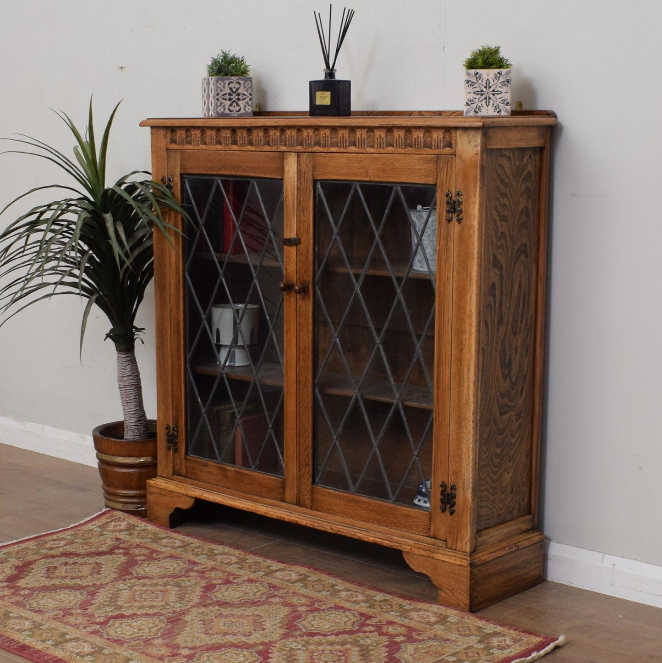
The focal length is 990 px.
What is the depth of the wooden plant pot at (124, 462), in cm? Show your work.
Endpoints: (122, 421), (122, 510)
Real span: about 30.9 cm
Apparent span = 510 - 421 = 89 px
Distance from the camera = focal length * real span / apparent span = 990 * 30.9 / 89 = 343.7 cm
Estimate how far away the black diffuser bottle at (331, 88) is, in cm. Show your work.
Endpoints: (331, 5), (327, 116)
Real span: about 32.2 cm
Apparent span = sqrt((331 - 327)^2 + (116 - 5)^2) = 111 px
Distance from the camera = focal length * real span / apparent span = 990 * 32.2 / 111 = 287.2 cm
